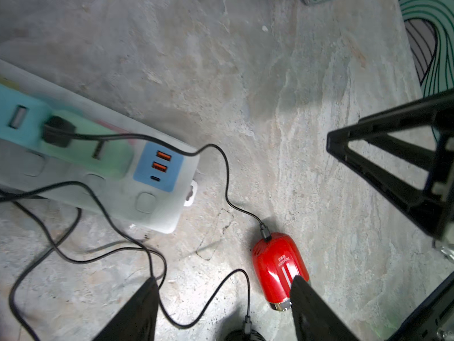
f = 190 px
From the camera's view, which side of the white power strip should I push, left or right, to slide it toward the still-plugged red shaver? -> left
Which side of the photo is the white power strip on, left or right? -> left
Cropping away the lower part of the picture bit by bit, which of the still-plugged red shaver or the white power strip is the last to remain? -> the white power strip
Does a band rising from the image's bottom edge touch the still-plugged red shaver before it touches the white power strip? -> yes
